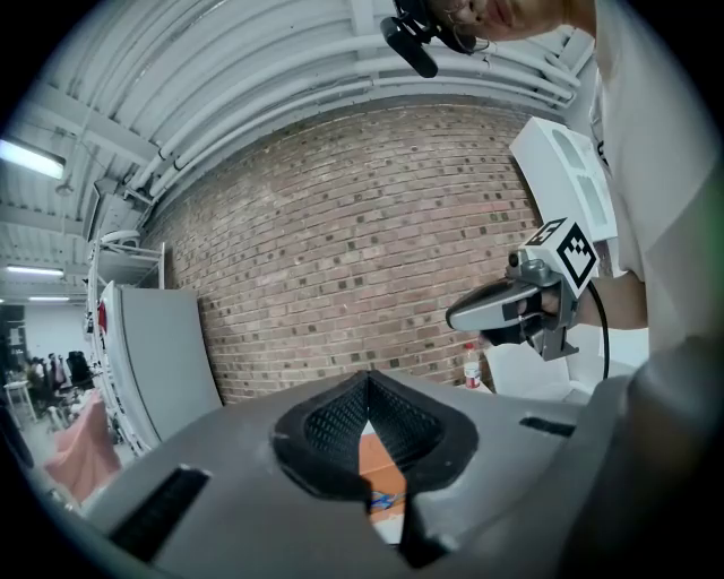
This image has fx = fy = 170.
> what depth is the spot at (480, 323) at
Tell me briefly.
The spot at (480, 323) is at a depth of 16.4 centimeters.
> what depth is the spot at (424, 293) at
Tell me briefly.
The spot at (424, 293) is at a depth of 76.3 centimeters.
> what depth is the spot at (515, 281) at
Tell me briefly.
The spot at (515, 281) is at a depth of 17.3 centimeters.
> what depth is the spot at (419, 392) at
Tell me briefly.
The spot at (419, 392) is at a depth of 7.3 centimeters.
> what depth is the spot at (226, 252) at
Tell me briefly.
The spot at (226, 252) is at a depth of 91.3 centimeters.
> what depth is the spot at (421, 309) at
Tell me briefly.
The spot at (421, 309) is at a depth of 76.4 centimeters.
